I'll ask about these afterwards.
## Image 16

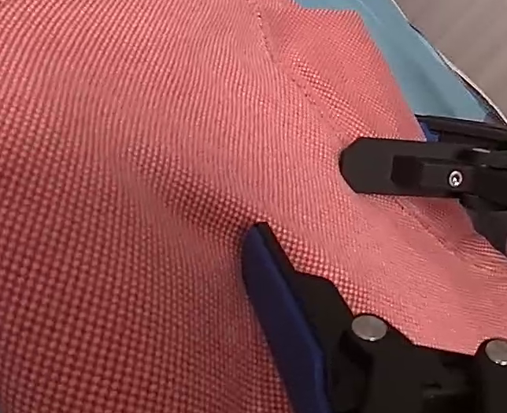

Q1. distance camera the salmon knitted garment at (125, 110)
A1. That's 4.3 inches.

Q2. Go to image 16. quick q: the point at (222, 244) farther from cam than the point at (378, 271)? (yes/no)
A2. No.

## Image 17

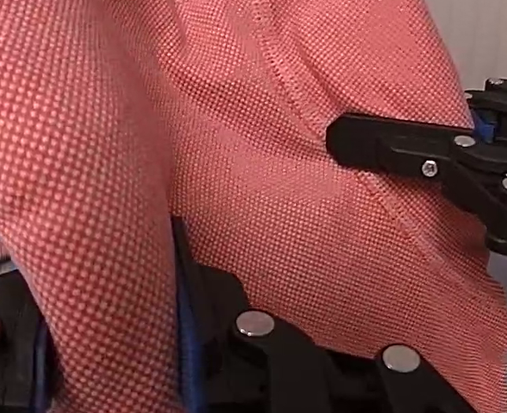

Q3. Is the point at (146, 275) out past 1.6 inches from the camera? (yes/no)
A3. Yes.

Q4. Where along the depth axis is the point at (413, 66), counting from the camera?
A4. 5.9 inches, roughly.

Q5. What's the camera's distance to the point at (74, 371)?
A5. It's roughly 3.2 inches from the lens.

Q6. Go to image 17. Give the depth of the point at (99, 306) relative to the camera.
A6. About 3.2 inches from the camera.

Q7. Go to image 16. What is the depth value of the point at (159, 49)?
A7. 5.0 inches.

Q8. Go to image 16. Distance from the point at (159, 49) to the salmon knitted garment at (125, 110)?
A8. That's roughly 1.1 inches.

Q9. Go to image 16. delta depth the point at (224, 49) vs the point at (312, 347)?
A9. The point at (224, 49) sits 2.6 inches further back.

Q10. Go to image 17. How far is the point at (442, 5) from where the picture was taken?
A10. It's about 41.1 inches away.

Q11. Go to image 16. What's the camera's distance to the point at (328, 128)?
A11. 6.5 inches or so.

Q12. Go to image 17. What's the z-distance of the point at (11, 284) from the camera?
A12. It's about 3.5 inches away.

